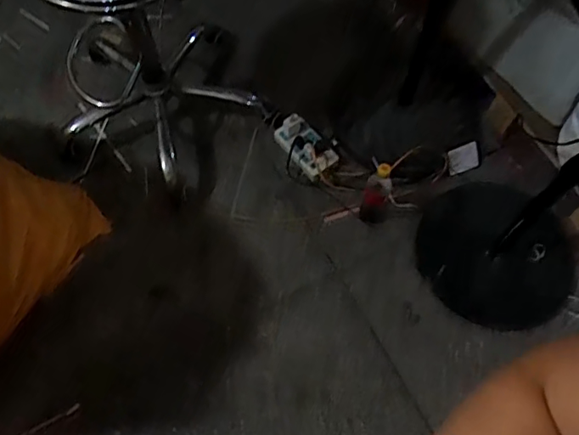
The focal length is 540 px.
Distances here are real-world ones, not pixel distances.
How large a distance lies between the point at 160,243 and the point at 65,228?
26.3 centimetres

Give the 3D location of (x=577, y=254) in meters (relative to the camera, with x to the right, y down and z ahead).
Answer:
(0.749, 0.096, 1.400)

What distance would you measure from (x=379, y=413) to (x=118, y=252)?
827 mm

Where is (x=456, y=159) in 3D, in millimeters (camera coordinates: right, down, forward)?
(478, -167, 1546)

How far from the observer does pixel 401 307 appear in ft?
4.54

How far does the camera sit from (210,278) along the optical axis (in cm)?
155.8

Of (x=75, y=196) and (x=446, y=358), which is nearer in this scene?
(x=446, y=358)

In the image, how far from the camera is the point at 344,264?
1427mm

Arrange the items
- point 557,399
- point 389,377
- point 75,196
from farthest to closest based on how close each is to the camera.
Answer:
point 75,196
point 389,377
point 557,399

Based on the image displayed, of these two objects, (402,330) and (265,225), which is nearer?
(402,330)

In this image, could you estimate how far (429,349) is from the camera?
132.4 centimetres

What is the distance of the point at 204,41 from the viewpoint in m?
1.93

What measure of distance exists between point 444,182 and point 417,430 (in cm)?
70.3

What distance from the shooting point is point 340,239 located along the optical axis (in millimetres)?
1462

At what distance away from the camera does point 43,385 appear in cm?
127.8

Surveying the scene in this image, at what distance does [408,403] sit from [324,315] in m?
0.28

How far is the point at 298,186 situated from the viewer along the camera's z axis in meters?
1.57

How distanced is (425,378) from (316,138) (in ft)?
2.42

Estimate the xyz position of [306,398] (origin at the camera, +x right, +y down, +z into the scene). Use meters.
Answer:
(0.041, 0.429, 1.276)

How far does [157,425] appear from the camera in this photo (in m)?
1.27

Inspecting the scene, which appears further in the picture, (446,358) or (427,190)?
(427,190)

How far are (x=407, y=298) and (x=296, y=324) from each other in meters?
0.30

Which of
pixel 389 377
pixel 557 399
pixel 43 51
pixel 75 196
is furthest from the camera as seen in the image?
pixel 43 51
